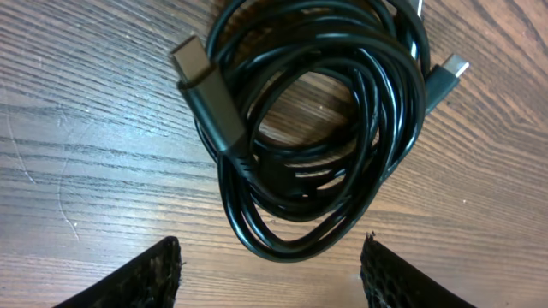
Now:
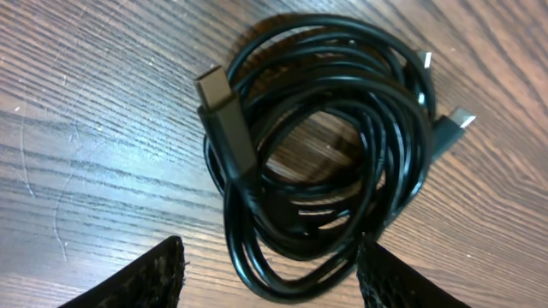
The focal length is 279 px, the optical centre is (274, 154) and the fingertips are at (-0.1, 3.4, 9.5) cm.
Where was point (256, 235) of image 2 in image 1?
[254, 201]
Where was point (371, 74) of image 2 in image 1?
[359, 29]
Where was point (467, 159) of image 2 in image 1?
[463, 107]
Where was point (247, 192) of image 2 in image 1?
[240, 162]
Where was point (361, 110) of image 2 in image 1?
[352, 67]
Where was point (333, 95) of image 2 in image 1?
[322, 53]
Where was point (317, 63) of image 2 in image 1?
[302, 21]
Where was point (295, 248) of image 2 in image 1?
[294, 211]
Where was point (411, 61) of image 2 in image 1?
[401, 8]
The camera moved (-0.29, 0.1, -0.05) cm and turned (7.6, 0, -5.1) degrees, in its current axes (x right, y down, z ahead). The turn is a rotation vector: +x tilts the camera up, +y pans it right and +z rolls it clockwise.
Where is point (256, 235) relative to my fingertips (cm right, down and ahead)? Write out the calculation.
In image 1: (254, 201)
Lens distortion: small
Corrected for the turn = (254, 201) rotated by (-7.6, 0, 5.1) degrees = (247, 238)
Shift in x = 247 - 256 = -9 px, too small to triangulate
Depth by eye ≈ 9.9 cm
Right of the camera = (x - centre x) × depth / focal length = (256 - 274) × 9.9 / 279 = -0.6 cm
Down from the camera = (y - centre y) × depth / focal length = (235 - 154) × 9.9 / 279 = 2.9 cm
Offset = (right, down, depth) - fingertips = (-0.6, 2.9, 9.9) - (-0.1, 3.4, 9.5) = (-0.5, -0.5, 0.4) cm
Between the fingers? maybe
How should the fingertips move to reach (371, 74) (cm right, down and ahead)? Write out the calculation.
In image 1: (359, 29)
Lens distortion: small
Corrected for the turn = (359, 29) rotated by (-7.6, 0, 5.1) degrees = (364, 79)
Shift in x = 364 - 371 = -7 px, too small to triangulate
Depth by eye ≈ 9.9 cm
Right of the camera = (x - centre x) × depth / focal length = (371 - 274) × 9.9 / 279 = 3.4 cm
Down from the camera = (y - centre y) × depth / focal length = (74 - 154) × 9.9 / 279 = -2.8 cm
Offset = (right, down, depth) - fingertips = (3.4, -2.8, 9.9) - (-0.1, 3.4, 9.5) = (3.5, -6.2, 0.4) cm
Between the fingers? no
